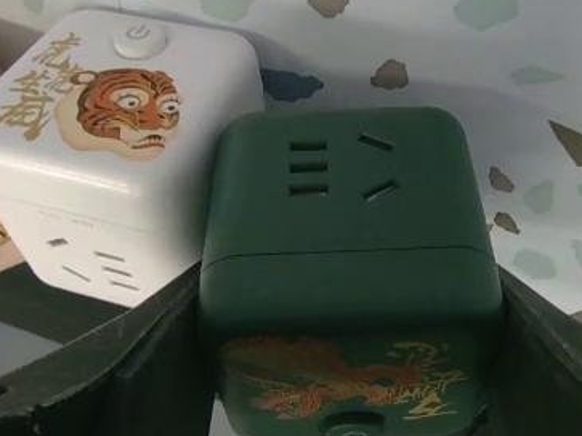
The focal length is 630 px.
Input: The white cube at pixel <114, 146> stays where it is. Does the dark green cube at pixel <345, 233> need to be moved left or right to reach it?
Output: left
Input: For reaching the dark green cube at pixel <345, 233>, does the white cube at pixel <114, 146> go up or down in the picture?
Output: down
